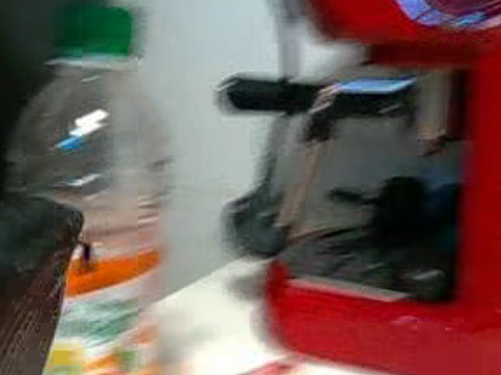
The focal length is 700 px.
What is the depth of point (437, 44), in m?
0.365
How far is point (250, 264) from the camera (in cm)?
57.6
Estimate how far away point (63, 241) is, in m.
0.090
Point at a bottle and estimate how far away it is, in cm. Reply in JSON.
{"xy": [88, 138], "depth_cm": 24.2}
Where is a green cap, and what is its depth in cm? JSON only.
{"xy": [93, 27], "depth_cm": 24.5}
